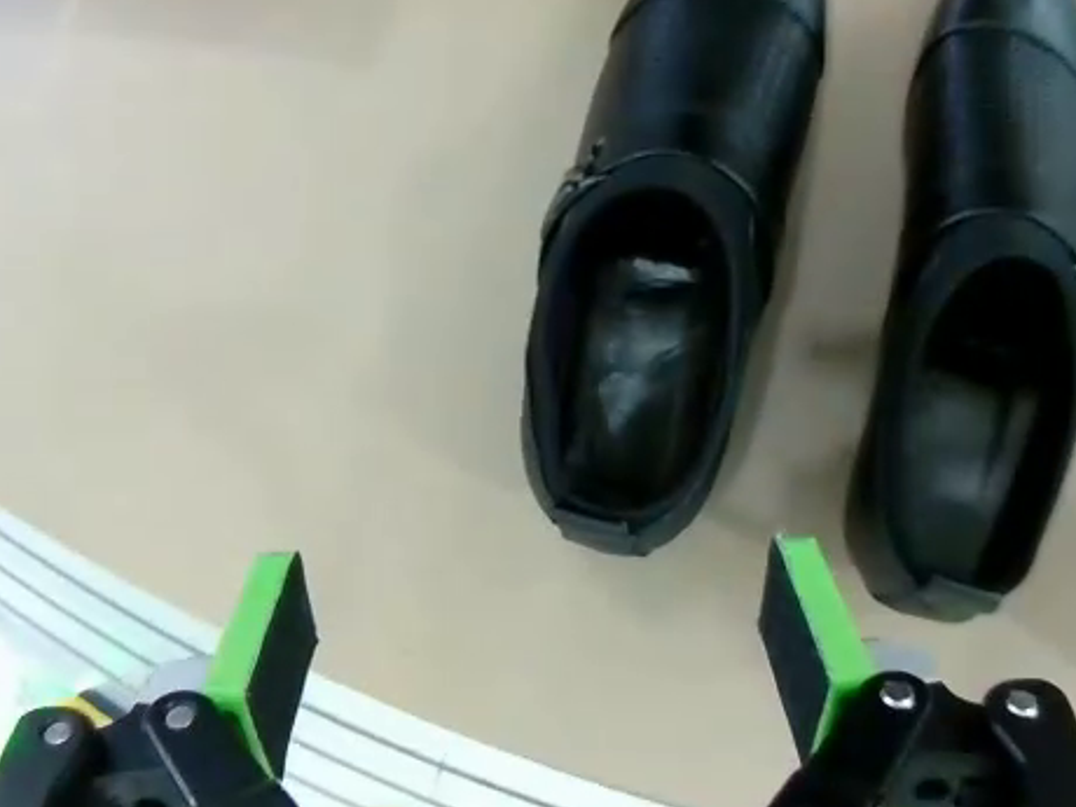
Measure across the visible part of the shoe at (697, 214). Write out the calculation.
Physical size ≈ 7.3 cm
Edges: (565, 184), (779, 234)
Apparent size = √((779 - 565)² + (234 - 184)²) = 220 px
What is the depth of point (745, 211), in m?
0.24
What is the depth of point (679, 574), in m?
0.33
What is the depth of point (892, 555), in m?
0.23
